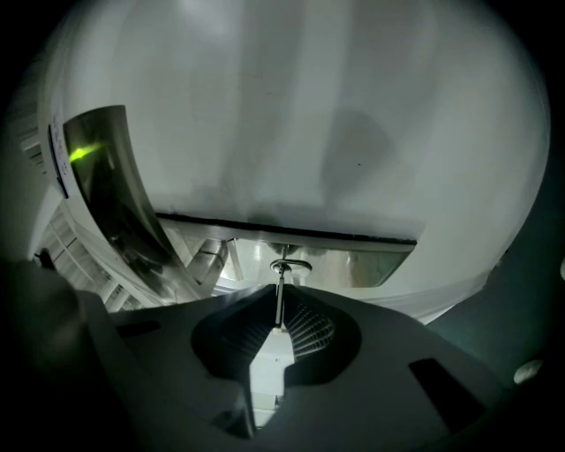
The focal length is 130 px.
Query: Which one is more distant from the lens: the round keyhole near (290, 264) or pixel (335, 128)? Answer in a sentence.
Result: Of the round keyhole near (290, 264) and pixel (335, 128), the camera is farther from the round keyhole near (290, 264).
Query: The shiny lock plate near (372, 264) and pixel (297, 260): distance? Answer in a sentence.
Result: Pixel (297, 260) lies at a distance from the shiny lock plate near (372, 264) of about 7.4 centimeters.
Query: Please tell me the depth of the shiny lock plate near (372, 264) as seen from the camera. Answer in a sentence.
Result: The shiny lock plate near (372, 264) appears at a camera distance of 11.3 centimeters.
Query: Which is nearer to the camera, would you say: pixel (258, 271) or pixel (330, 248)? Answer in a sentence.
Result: Between pixel (330, 248) and pixel (258, 271), the nearer to the camera turns out to be pixel (330, 248).
